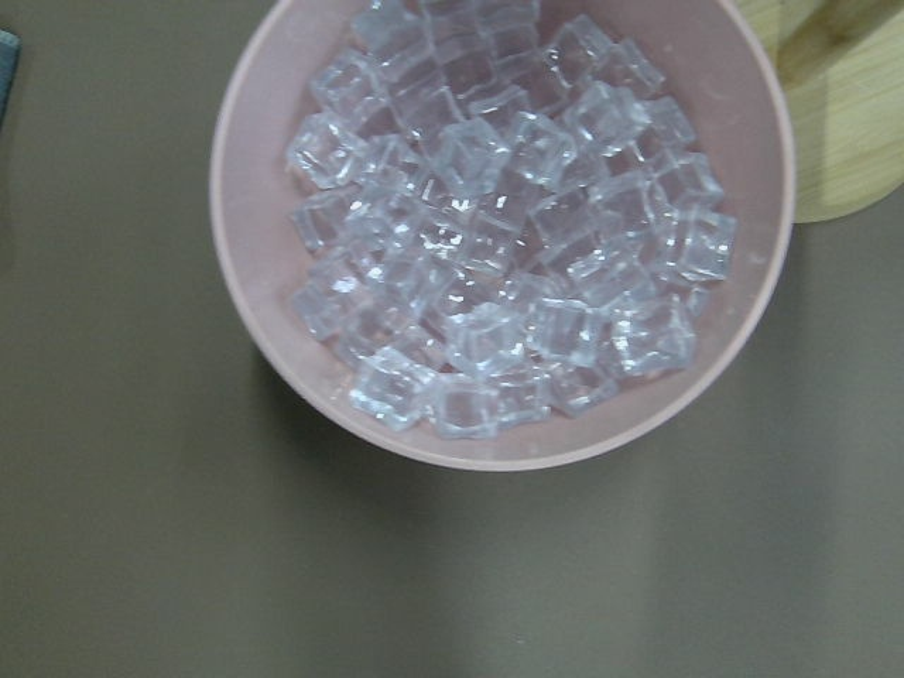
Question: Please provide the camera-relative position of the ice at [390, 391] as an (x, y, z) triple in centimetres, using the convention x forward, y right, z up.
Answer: (24.4, -2.4, -2.1)

